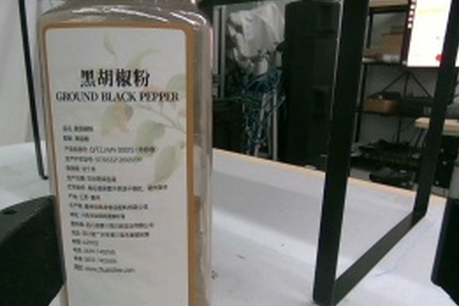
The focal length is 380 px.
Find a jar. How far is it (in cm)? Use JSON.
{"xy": [125, 41], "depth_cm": 14.0}
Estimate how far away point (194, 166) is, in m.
0.158
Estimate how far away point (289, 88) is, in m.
2.481
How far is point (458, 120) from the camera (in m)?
1.214
